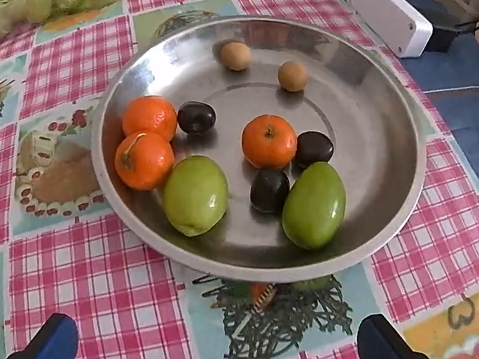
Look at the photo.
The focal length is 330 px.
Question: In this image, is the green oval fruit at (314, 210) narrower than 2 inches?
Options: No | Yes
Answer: Yes

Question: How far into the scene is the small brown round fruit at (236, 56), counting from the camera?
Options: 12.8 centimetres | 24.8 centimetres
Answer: 24.8 centimetres

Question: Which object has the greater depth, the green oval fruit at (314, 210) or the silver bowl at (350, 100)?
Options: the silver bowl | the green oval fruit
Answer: the silver bowl

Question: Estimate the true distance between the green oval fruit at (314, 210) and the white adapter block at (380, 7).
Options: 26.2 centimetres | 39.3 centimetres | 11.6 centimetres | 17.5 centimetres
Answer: 26.2 centimetres

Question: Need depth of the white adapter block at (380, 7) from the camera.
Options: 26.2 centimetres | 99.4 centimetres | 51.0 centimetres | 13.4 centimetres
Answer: 26.2 centimetres

